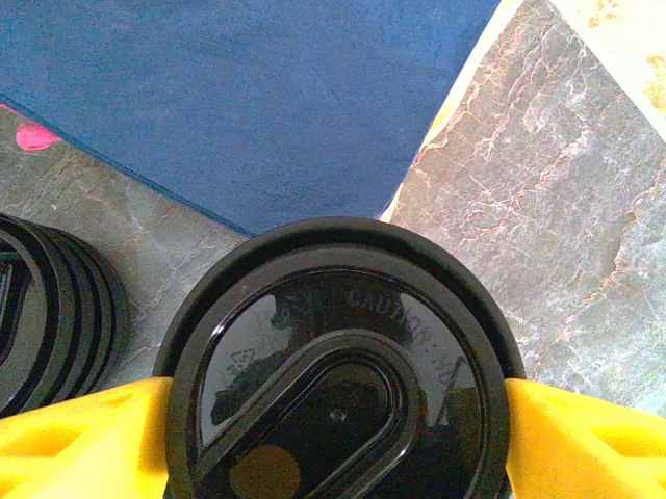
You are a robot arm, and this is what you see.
### How far off is pixel 99,395 from whoever took this picture? Tell me briefly.
The picture puts pixel 99,395 at a depth of 3.2 in.

### Please report the distance between the lens and pixel 135,135. Tell me briefly.
The picture puts pixel 135,135 at a depth of 5.8 in.

### Camera distance of pixel 156,445? Tell me briefly.
The camera sees pixel 156,445 at a depth of 3.3 in.

### How far away from the viewer does pixel 501,446 sit? Tell me briefly.
The range from the camera to pixel 501,446 is 3.2 in.

### which is nearer, pixel 252,484 or pixel 111,99
Use a full sentence.
Of the two, pixel 252,484 and pixel 111,99, the one nearest the camera is pixel 252,484.

### Let me check the distance from pixel 501,446 to pixel 99,395. Use a full sentence.
Pixel 99,395 lies at a distance from pixel 501,446 of about 3.2 in.

